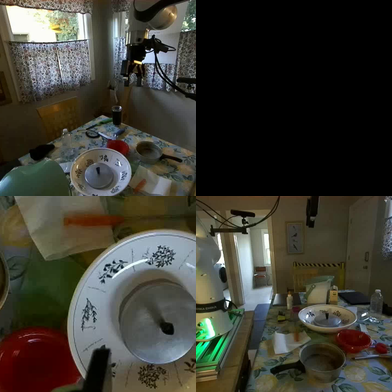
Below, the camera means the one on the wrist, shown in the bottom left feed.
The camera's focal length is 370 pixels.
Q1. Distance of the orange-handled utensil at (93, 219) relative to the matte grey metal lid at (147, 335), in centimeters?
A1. 22.2 cm

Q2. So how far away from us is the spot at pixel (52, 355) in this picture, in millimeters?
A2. 660 mm

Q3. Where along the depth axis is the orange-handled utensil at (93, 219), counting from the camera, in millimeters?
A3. 642 mm

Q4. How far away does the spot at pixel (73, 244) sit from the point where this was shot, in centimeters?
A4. 64.1 cm

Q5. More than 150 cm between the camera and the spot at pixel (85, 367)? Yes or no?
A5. no

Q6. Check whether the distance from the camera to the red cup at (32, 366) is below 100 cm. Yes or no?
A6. yes

